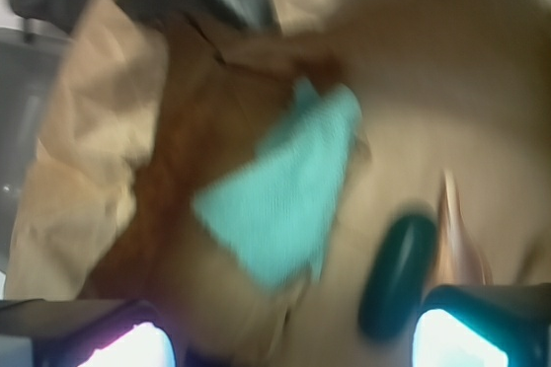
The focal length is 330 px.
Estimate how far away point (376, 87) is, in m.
0.177
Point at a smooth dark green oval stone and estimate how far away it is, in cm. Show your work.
Pixel: (403, 263)
Endpoints: (376, 340), (420, 213)
Span in the image = sqrt((420 - 376)^2 + (340 - 213)^2) = 134 px
True span: about 6.9 cm
Distance from the camera = focal length * true span / span in the image = 330 * 6.9 / 134 = 17.0 cm
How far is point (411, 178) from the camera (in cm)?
17.8
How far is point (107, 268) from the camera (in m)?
0.182
